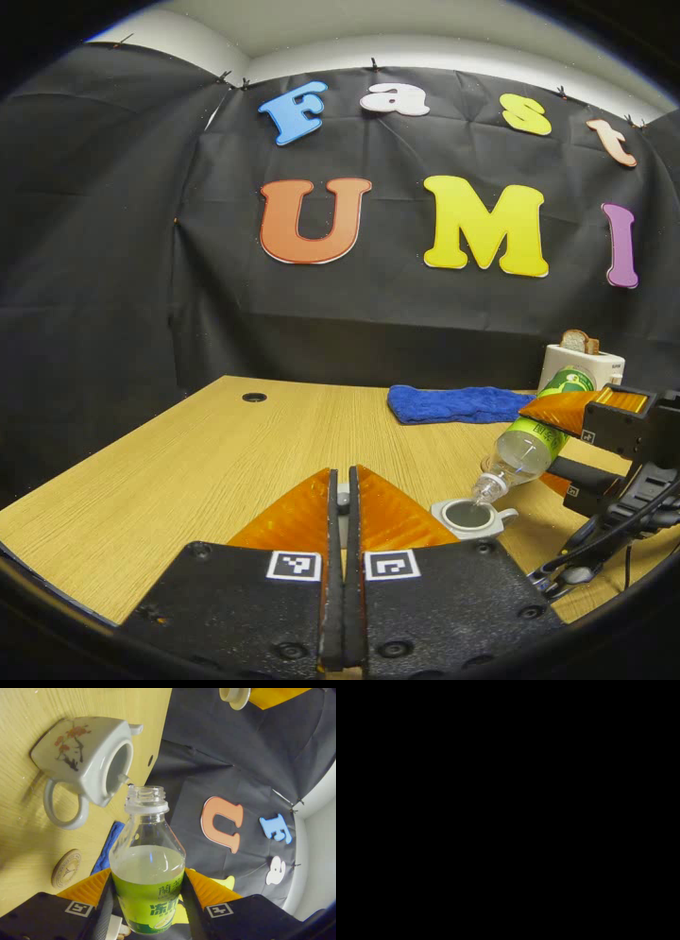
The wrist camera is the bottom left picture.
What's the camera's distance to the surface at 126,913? I'd say 4.5 inches.
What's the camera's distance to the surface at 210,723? I'd say 30.7 inches.
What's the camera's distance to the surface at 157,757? I'd say 35.6 inches.
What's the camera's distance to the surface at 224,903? I'd say 2.9 inches.
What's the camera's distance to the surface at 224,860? I'd say 29.6 inches.
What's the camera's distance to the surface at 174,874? I'd say 4.1 inches.
